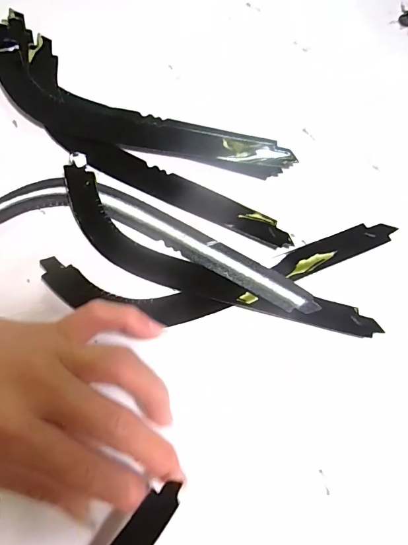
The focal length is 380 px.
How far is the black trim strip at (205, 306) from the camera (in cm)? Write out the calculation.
Edge pixels: (41, 279), (387, 242)
Real size ~ 20.4 cm
Apparent size = sqrt((387 - 41)**2 + (279 - 242)**2) = 348 px
Depth = focal length * real size / apparent size = 380 * 20.4 / 348 = 22.3 cm
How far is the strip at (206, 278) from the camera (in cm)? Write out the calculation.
Edge pixels: (65, 170), (381, 333)
Real size ~ 20.9 cm
Apparent size = sqrt((381 - 65)**2 + (333 - 170)**2) = 356 px
Depth = focal length * real size / apparent size = 380 * 20.9 / 356 = 22.3 cm
